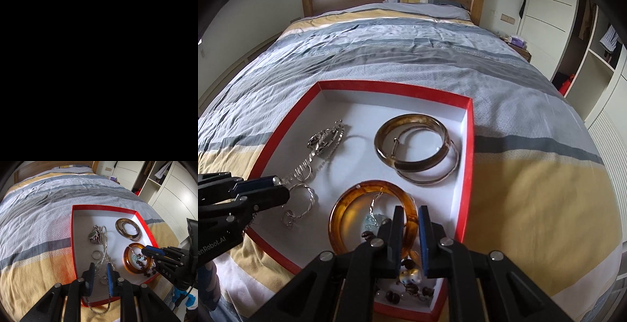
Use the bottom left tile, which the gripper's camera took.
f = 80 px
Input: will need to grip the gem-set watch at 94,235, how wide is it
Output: 0.026 m
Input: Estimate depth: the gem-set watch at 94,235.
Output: 0.161 m
